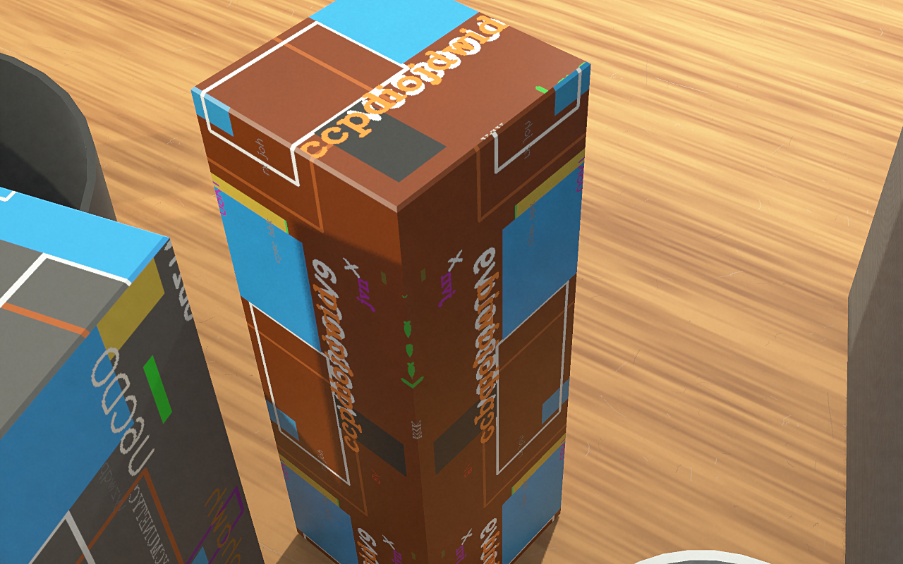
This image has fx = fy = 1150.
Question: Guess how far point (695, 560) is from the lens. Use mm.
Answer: 304 mm

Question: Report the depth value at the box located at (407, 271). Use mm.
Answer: 256 mm

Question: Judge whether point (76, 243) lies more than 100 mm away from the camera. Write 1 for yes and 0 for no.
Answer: 1

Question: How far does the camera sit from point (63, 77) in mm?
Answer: 615 mm

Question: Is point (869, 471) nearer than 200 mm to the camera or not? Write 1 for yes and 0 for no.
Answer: 0

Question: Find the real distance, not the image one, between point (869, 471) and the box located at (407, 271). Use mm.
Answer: 208 mm

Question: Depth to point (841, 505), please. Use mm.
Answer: 418 mm

